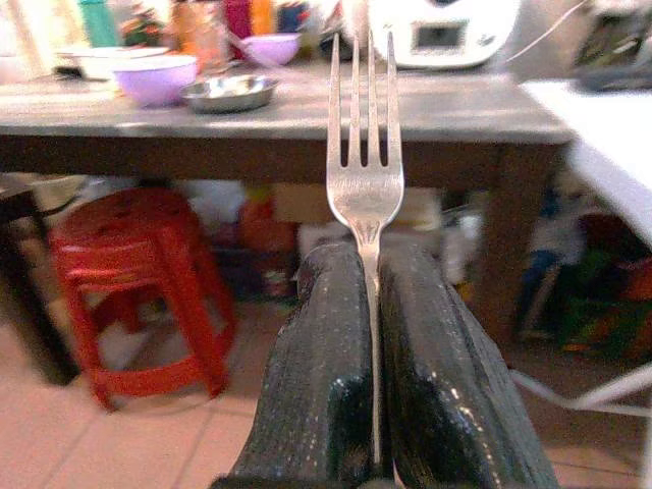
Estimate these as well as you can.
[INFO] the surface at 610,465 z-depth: 33 inches
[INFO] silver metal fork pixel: 366,191
